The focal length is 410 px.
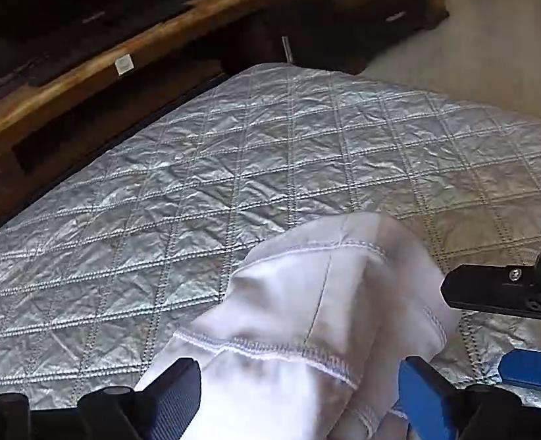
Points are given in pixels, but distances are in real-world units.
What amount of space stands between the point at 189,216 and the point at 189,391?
0.29 m

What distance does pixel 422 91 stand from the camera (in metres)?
0.48

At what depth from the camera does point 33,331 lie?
1.135 ft

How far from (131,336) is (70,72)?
82.6 centimetres

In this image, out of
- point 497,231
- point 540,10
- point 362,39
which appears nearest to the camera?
point 497,231

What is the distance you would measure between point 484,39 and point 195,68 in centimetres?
112.9

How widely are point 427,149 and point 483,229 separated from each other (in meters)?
0.11

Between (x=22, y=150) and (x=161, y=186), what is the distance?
665mm

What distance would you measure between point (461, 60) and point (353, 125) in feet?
4.02

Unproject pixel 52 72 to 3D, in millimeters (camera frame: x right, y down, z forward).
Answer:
(-489, -335, 962)

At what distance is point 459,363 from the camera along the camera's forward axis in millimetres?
238

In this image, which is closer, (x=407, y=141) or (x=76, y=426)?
(x=76, y=426)

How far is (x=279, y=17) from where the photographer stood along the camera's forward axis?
1.22 metres

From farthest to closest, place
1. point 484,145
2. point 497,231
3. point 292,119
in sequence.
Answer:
point 292,119, point 484,145, point 497,231

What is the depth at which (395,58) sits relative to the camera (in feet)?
5.10

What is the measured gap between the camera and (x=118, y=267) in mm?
379

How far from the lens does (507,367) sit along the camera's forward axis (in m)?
0.20

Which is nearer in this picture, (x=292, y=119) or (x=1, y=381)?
(x=1, y=381)

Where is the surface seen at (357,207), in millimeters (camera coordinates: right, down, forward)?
(66, -10, 362)

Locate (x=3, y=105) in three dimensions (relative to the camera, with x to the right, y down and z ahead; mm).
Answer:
(-593, -259, 925)

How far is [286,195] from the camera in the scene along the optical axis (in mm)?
395

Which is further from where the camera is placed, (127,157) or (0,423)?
(127,157)

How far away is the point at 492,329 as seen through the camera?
0.811 ft
